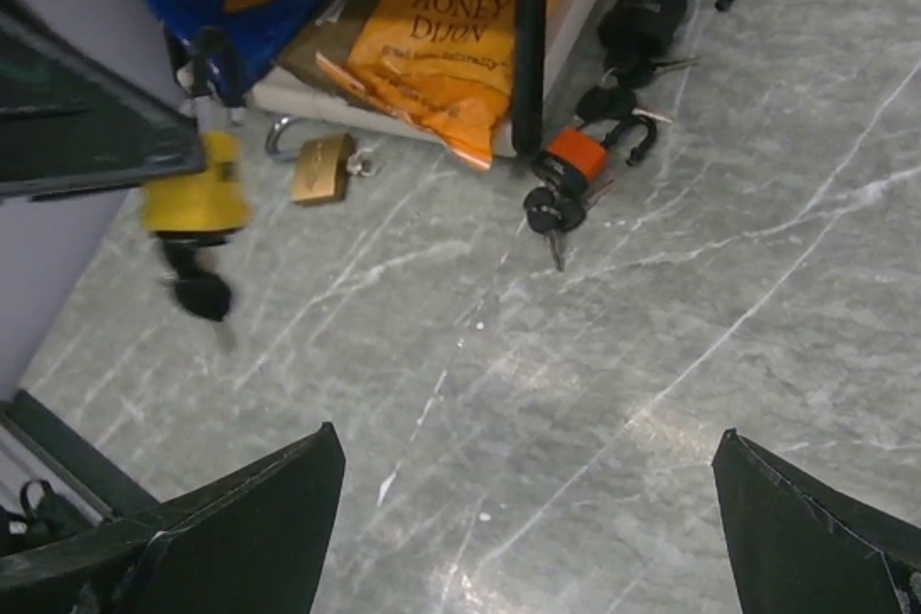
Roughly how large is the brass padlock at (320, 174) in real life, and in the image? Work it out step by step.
Real size ≈ 6.5 cm
Edges: (315, 202), (329, 136)
Size in the image = √((329 - 315)² + (202 - 136)²) = 67 px
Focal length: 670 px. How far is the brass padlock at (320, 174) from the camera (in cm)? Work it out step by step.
Depth = focal length × real size / size in the image = 670 × 6.5 / 67 = 65.0 cm
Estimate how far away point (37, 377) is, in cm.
71.0
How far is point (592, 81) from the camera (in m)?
0.528
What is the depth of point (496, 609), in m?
0.433
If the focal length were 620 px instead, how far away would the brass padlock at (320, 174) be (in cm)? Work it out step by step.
Depth = focal length × real size / size in the image = 620 × 6.5 / 67 = 60.1 cm
